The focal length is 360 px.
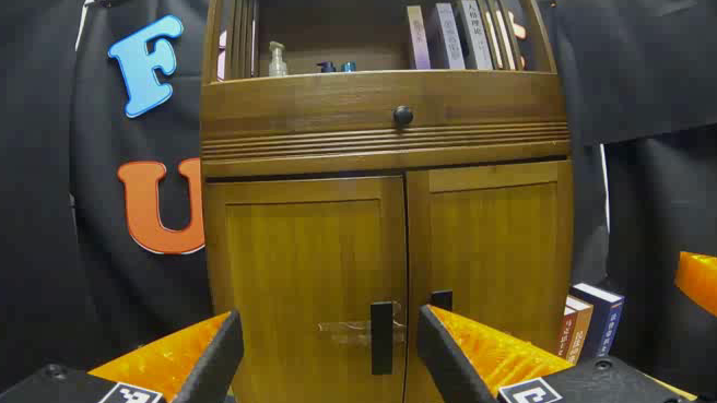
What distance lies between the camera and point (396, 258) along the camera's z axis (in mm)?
455

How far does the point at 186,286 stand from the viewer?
85.9 cm

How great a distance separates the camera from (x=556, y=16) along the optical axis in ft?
3.408

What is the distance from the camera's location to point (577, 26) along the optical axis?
0.950m

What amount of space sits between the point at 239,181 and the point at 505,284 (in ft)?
1.326

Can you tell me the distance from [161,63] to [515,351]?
105.4cm

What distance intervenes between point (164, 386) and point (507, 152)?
1.544 ft

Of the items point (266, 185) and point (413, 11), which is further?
point (413, 11)

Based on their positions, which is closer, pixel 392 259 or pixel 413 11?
pixel 392 259

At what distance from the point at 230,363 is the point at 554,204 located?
18.94 inches

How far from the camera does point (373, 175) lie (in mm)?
442

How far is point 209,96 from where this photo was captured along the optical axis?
41.5 cm

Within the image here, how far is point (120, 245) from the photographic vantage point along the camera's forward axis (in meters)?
0.817

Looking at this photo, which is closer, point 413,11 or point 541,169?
point 541,169

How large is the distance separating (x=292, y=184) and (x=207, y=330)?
1.044 feet

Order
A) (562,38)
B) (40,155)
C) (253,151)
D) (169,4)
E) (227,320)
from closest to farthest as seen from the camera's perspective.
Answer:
(227,320) < (253,151) < (40,155) < (169,4) < (562,38)

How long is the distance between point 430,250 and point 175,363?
39.0 centimetres

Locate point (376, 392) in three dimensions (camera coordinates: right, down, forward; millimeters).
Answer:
(34, 346, 479)

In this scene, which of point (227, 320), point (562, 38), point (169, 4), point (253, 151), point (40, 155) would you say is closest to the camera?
point (227, 320)

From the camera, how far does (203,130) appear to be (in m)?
0.416

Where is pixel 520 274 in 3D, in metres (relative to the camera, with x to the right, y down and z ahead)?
(0.239, 0.128, 0.469)

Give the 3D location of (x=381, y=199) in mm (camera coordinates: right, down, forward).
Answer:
(30, -3, 444)

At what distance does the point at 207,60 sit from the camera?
42.4 cm
